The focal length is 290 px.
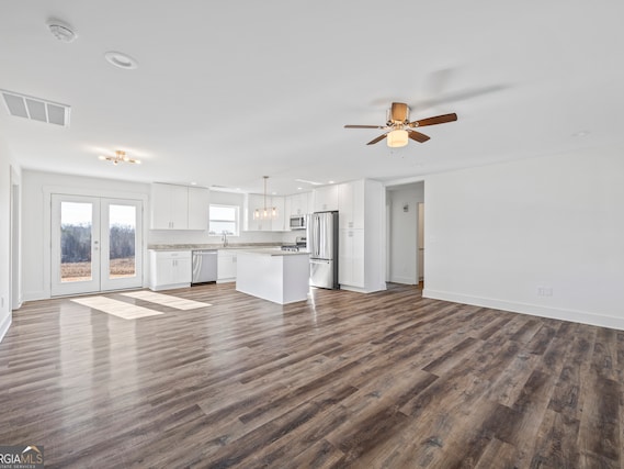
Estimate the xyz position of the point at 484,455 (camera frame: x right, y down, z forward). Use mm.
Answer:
(1001, 1278, 1660)

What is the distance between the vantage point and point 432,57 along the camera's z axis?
2055 millimetres

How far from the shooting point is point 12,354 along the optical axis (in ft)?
10.5

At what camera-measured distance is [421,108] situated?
9.29 feet

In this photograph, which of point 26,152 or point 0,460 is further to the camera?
point 26,152

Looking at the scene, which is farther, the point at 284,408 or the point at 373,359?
the point at 373,359

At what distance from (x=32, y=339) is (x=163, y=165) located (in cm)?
306

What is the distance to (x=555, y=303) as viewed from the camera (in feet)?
14.4

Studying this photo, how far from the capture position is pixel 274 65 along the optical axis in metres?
2.19

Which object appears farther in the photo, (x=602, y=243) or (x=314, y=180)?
(x=314, y=180)

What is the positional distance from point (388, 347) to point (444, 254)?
3.11m

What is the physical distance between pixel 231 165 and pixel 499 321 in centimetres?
500

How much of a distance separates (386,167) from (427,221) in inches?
59.4

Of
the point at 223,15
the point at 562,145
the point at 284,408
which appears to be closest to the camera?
the point at 223,15

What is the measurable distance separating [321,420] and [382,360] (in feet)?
3.72

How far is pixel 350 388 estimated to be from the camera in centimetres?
242

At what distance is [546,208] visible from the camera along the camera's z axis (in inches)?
175

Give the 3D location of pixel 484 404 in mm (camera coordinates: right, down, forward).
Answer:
(1299, 1278, 2153)

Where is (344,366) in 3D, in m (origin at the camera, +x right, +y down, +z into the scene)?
(0.32, 1.27, 2.82)

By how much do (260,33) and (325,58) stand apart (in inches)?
19.1

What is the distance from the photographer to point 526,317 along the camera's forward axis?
442cm

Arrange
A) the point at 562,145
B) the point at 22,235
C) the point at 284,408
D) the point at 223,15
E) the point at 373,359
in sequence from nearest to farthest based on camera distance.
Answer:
the point at 223,15, the point at 284,408, the point at 373,359, the point at 562,145, the point at 22,235

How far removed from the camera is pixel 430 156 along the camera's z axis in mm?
4518
